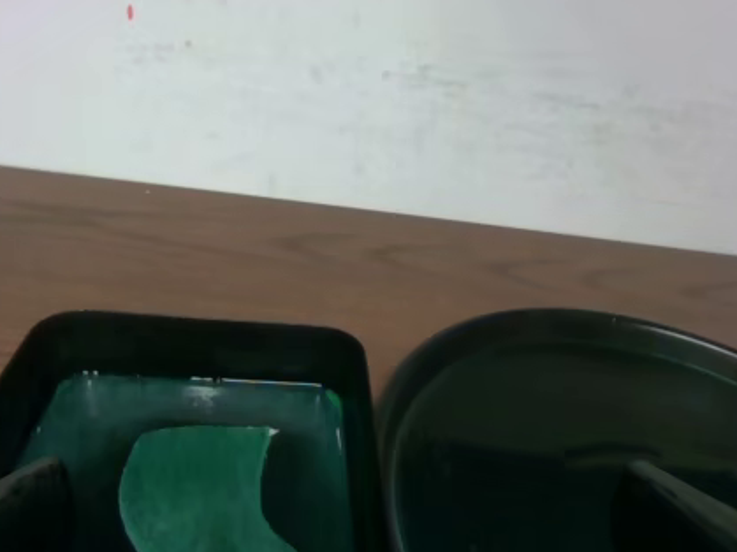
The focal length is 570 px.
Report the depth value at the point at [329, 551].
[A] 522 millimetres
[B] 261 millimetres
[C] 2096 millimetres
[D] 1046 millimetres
[B] 261 millimetres

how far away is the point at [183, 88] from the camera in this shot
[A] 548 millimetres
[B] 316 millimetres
[A] 548 millimetres

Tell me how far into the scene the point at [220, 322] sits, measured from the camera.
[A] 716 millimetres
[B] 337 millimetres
[B] 337 millimetres

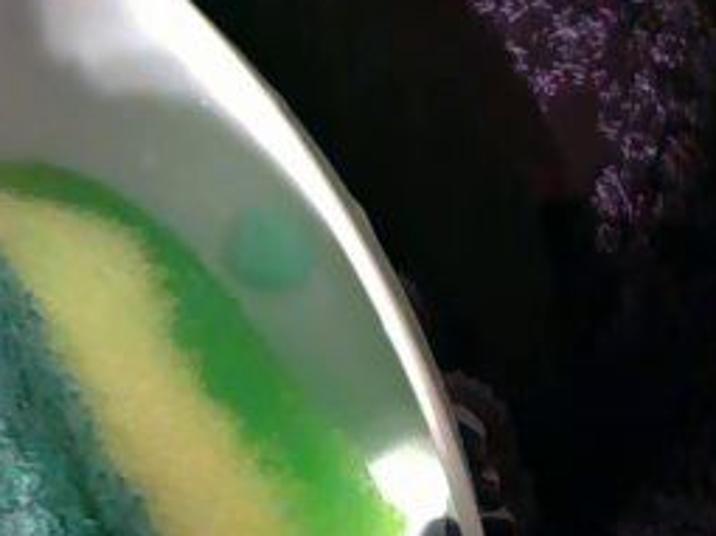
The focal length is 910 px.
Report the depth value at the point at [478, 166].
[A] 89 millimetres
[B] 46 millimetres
[A] 89 millimetres

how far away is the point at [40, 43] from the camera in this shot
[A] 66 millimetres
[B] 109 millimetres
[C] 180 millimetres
[B] 109 millimetres

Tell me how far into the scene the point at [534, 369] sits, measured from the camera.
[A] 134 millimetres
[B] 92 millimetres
[B] 92 millimetres

